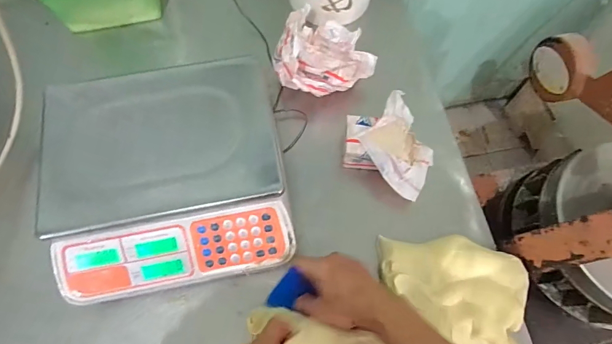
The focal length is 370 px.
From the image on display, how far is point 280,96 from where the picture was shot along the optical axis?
0.689m

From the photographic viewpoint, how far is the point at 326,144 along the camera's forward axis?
25.60 inches

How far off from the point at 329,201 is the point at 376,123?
160 mm

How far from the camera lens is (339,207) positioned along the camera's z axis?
63.9cm

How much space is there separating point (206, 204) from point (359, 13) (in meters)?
0.475

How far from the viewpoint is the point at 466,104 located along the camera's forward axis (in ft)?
5.136

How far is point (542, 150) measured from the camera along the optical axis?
4.539 feet

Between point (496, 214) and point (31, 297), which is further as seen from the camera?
point (496, 214)

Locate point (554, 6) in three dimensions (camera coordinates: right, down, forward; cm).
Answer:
(72.5, -48.3, 105.1)

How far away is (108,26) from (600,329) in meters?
1.088

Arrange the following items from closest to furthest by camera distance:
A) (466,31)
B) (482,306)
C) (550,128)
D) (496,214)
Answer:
(482,306) → (496,214) → (466,31) → (550,128)

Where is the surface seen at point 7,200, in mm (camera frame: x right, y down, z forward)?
(-498, 48, 622)

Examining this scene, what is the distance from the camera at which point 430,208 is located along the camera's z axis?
0.616m

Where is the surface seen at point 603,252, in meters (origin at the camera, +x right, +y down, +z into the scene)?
(0.387, 0.105, 0.472)

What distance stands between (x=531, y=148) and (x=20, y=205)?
1613 millimetres

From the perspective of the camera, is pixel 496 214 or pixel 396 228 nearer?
pixel 396 228

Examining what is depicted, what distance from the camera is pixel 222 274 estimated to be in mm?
527

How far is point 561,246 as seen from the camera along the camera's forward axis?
504 mm

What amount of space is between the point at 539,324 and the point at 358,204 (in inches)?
16.41

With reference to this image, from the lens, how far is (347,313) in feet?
1.481

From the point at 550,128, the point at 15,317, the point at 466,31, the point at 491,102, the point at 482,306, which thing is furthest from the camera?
the point at 491,102

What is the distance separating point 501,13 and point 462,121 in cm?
53.3
